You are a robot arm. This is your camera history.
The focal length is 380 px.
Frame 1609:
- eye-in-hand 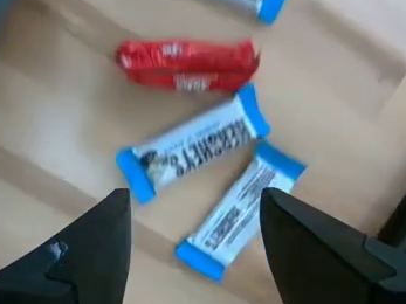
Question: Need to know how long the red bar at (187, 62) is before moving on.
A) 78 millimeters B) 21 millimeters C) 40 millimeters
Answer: A)

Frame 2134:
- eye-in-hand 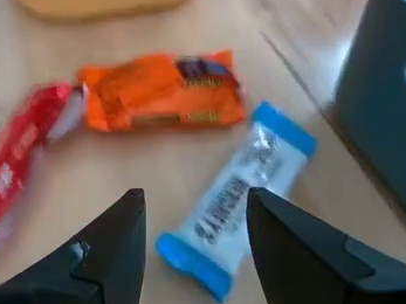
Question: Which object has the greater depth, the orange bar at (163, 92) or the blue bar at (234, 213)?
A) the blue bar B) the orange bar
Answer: B)

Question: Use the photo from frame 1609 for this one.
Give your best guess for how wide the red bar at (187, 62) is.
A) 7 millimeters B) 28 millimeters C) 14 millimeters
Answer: B)

